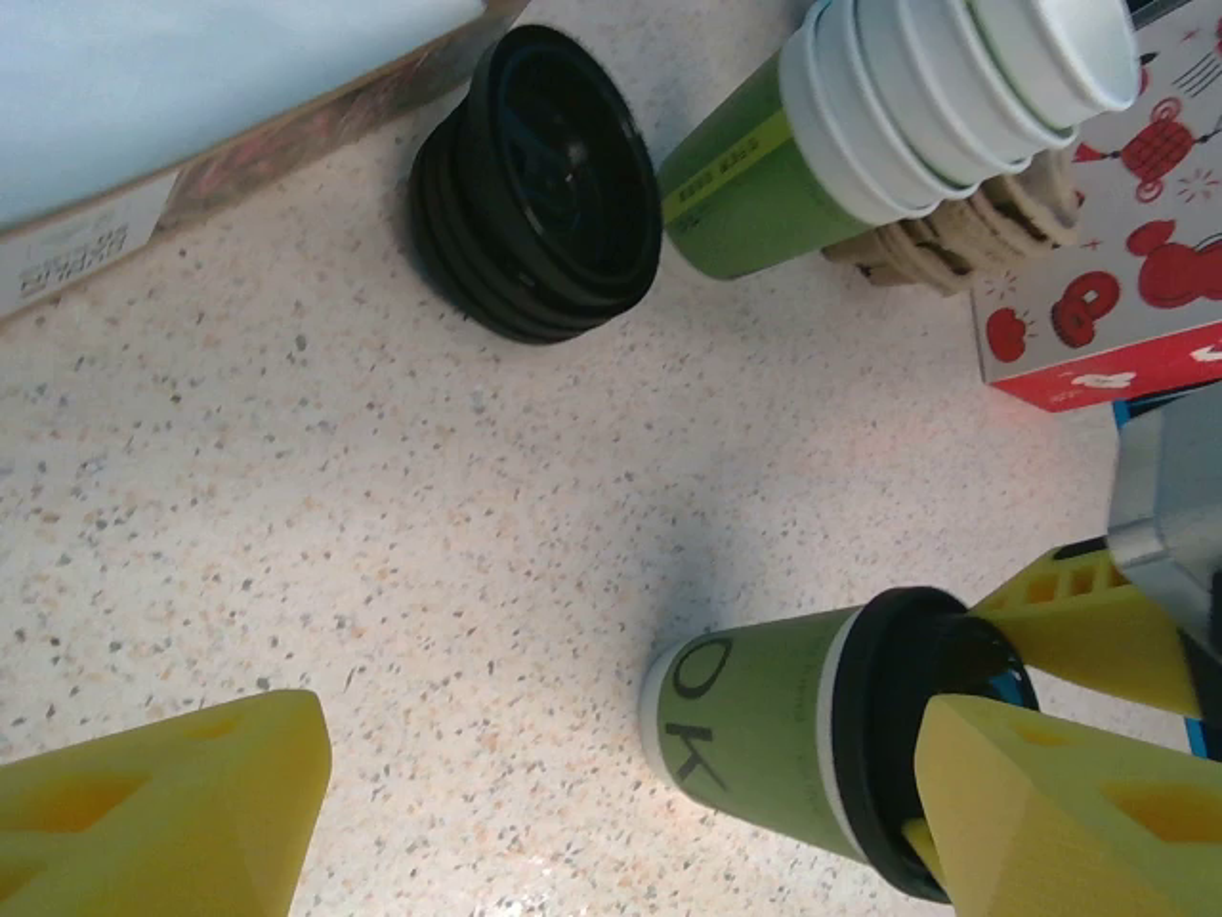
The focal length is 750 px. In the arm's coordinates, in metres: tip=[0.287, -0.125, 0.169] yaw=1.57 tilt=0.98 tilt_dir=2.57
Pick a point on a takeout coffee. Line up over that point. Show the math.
Takeout coffee: at (755, 736)
Where the gripper would land: (281, 702)
Error right in the image ≈ 0.126 m
Error up in the image ≈ -0.009 m
Image right, in the arm's axes = (cos(yaw), sin(yaw)) = (cos(1.57), sin(1.57)) = (0.001, 1.000)
Image up, in the arm's axes = (-sin(yaw), cos(yaw)) = (-1.000, 0.001)
Move = error right × image right + error up × image up = 0.126 × (0.001, 1.000) + (-0.009) × (-1.000, 0.001) = (0.009, 0.126) m
Target = tip + move = (0.287, -0.125) + (0.009, 0.126) = (0.296, 0.001) m
Length of the move = √(0.009² + 0.126²) = 0.126 m
Lined up before moving (within 0.02 m)? 0.126 ≥ 0.02, so no
